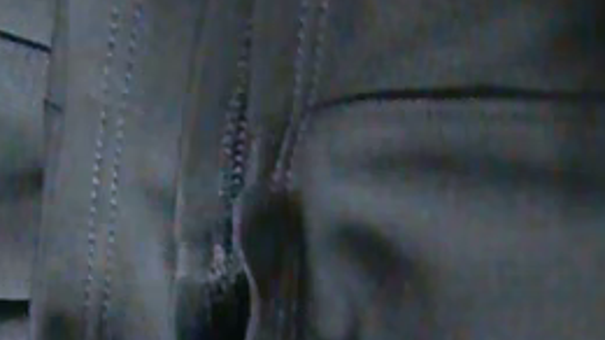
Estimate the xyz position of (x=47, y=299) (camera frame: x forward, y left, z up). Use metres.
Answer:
(0.134, 0.045, -0.023)

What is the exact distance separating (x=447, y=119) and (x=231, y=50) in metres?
0.038

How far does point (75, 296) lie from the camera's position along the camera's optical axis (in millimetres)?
133

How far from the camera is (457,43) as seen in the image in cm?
12.7

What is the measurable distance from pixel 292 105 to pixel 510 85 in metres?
0.037

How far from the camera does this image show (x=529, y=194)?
12.8 cm

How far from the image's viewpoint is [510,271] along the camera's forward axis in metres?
0.131

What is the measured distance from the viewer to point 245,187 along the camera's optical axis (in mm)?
129

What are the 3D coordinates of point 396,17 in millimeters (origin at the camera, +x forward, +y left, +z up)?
(126, -16, 25)

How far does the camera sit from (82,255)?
0.132m

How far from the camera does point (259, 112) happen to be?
0.417 feet

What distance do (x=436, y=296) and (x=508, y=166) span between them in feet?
0.086

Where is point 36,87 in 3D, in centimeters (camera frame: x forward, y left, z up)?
(13.2, 4.6, 1.4)

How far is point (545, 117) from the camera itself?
127 mm

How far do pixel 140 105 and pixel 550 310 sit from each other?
7.9cm

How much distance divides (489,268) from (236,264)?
4.4cm

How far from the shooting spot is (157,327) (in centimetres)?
13.3
